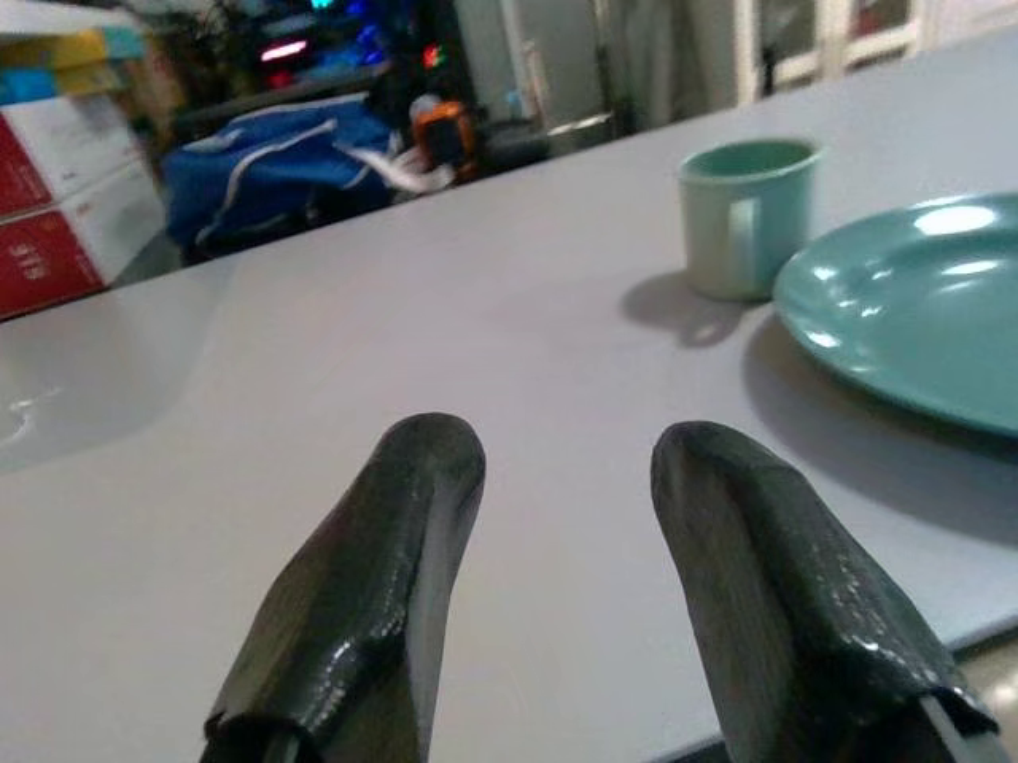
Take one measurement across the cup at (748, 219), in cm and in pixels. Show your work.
True size ≈ 7.0 cm
Edge pixels: (683, 219), (808, 219)
Size in the image = 808 - 683 = 125 px
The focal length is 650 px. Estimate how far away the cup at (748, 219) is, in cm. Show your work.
Depth = focal length · true size / size in the image = 650 · 7.0 / 125 = 36.4 cm
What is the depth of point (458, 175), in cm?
87.5
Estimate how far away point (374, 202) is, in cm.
88.3
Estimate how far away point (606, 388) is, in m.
0.35
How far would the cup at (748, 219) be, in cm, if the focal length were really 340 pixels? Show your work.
Depth = focal length · true size / size in the image = 340 · 7.0 / 125 = 19.0 cm
